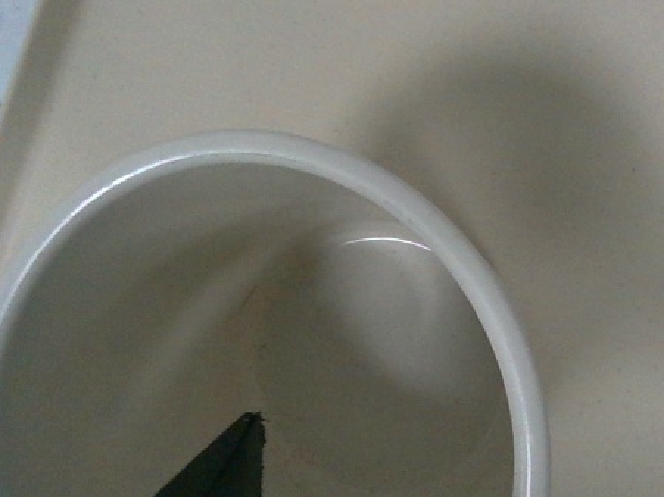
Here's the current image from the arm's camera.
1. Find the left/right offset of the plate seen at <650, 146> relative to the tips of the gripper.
From here, 5.6 centimeters to the right.
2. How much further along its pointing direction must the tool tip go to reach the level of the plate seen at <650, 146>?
About 8.2 centimeters, forward only.
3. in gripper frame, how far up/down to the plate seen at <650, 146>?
It's 2.3 centimeters up in the gripper's frame.
